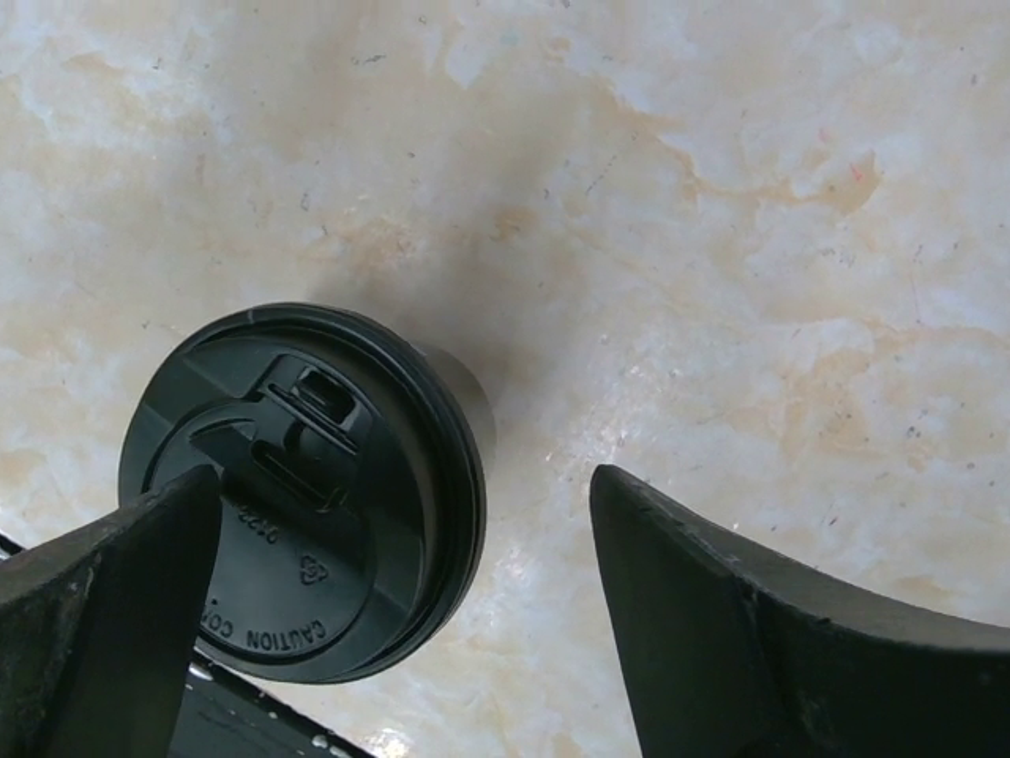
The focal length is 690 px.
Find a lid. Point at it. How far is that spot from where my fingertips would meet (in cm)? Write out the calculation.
Where the fingertips would meet: pixel (405, 478), depth ≈ 14.9 cm
Lid: pixel (295, 398), depth ≈ 14.6 cm
Forward = object depth - fingertip depth = 14.6 - 14.9 = -0.3 cm
Right of the fingertips ≈ -2.3 cm
Down from the fingertips ≈ -1.7 cm
Distance = √(forward² + right² + down²) = √((-0.3)² + (-2.3)² + (-1.7)²) = 2.9 cm
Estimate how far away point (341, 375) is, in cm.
14.3
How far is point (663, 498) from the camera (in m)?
0.122
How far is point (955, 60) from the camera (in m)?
0.216
